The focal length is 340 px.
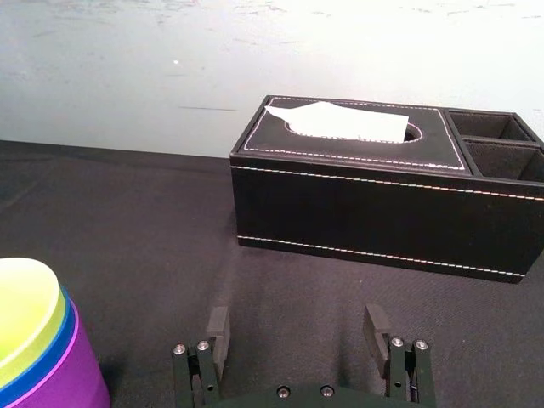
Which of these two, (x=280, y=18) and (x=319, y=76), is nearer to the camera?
(x=280, y=18)

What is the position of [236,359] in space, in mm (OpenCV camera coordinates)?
(-26, 102, 226)

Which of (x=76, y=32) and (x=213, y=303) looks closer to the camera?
(x=213, y=303)

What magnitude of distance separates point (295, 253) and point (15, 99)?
0.804 m

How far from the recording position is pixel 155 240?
316 mm

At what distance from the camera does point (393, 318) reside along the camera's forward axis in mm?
249

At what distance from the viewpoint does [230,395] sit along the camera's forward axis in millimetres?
208

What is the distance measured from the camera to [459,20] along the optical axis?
1.654ft

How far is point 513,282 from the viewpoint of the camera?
0.270 m

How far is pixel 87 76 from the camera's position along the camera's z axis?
680 mm

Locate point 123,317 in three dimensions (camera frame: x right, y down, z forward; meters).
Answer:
(-0.115, 0.082, 0.252)

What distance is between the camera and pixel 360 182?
24.1 centimetres

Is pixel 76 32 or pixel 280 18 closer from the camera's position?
pixel 280 18

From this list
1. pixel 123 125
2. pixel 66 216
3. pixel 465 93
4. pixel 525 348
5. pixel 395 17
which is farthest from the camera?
pixel 123 125

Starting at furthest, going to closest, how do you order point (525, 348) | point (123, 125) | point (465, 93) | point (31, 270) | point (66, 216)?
point (123, 125) > point (465, 93) > point (66, 216) > point (525, 348) > point (31, 270)

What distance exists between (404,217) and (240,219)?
132 mm

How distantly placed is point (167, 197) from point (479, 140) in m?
0.303

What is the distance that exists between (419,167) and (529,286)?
144 millimetres

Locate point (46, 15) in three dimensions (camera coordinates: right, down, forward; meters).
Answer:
(-0.428, -0.362, 0.620)

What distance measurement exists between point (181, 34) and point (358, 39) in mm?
310

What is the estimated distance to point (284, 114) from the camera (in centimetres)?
28.6

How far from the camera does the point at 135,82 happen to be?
66.8 cm

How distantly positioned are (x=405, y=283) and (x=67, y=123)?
0.803 meters
